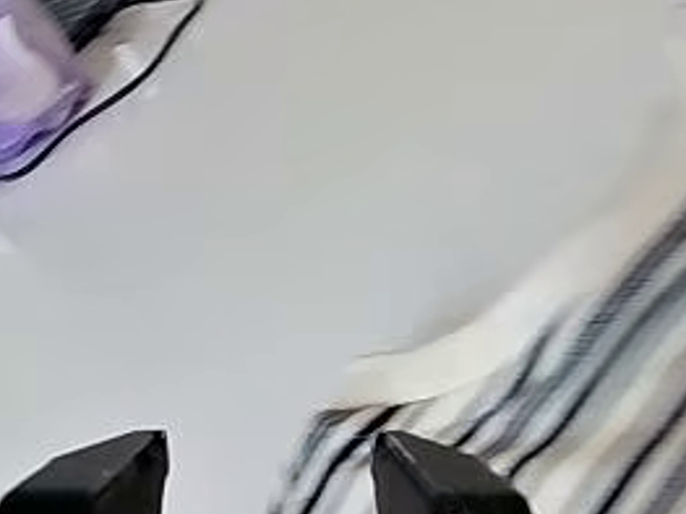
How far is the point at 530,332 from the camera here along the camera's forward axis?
0.236 m

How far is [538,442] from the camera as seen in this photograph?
0.205m

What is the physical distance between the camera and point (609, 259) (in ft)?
0.795

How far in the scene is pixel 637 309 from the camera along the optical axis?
222mm

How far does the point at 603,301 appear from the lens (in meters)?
0.231

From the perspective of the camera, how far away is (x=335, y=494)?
0.747ft

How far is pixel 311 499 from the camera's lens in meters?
0.232

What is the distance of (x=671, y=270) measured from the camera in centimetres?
22.7
